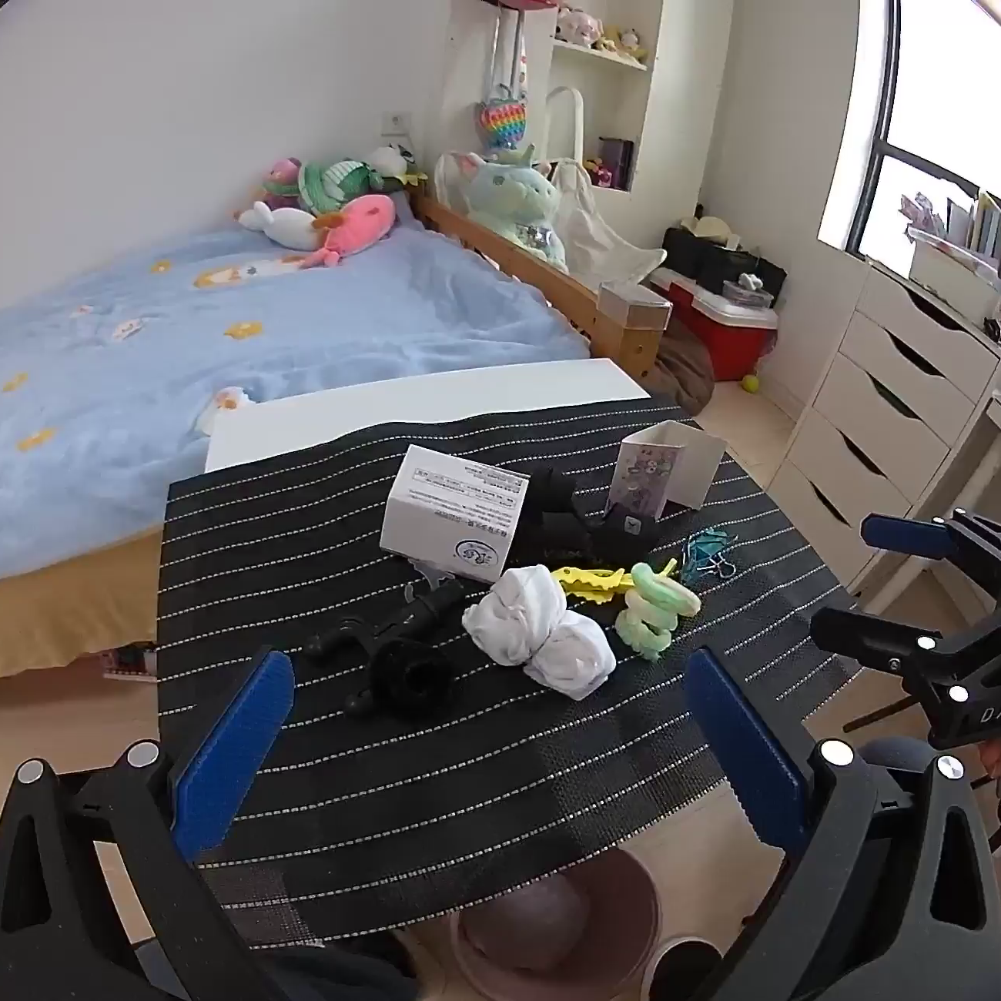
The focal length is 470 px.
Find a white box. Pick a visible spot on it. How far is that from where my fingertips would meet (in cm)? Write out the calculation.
Where the fingertips would meet: at (486, 644), depth ≈ 13.1 cm
White box: at (457, 524), depth ≈ 23.1 cm
Forward = object depth - fingertip depth = 23.1 - 13.1 = 10.0 cm
Right of the fingertips ≈ -1.4 cm
Down from the fingertips ≈ -3.3 cm
Total distance = √(forward² + right² + down²) = √(10.0² + (-1.4)² + (-3.3)²) = 10.6 cm
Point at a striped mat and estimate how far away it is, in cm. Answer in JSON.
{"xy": [299, 555], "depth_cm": 26.0}
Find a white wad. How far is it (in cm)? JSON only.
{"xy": [538, 636], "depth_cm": 19.9}
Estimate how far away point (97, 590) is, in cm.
42.3
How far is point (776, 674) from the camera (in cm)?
22.5
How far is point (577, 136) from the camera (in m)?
1.070
